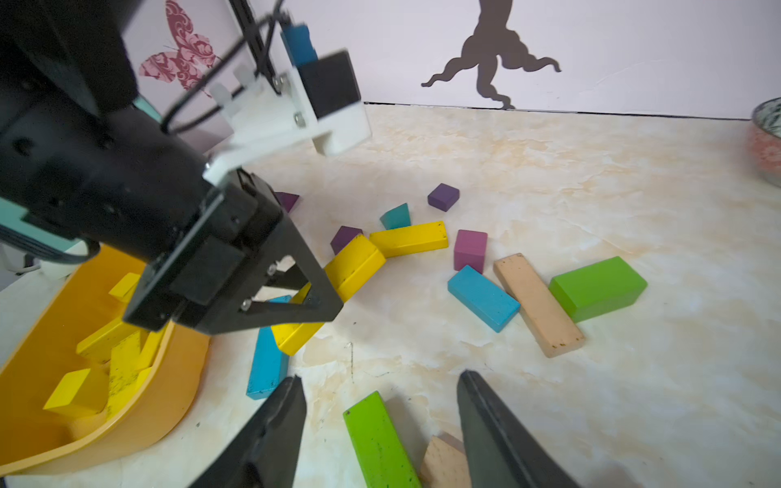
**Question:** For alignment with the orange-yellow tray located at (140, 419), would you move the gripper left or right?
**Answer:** left

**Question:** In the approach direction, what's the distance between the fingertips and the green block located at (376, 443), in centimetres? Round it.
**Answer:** 4

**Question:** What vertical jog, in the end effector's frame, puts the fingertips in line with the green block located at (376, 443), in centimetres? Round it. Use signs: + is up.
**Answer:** -11

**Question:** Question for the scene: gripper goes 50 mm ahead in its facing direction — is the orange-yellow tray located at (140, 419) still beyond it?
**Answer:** yep

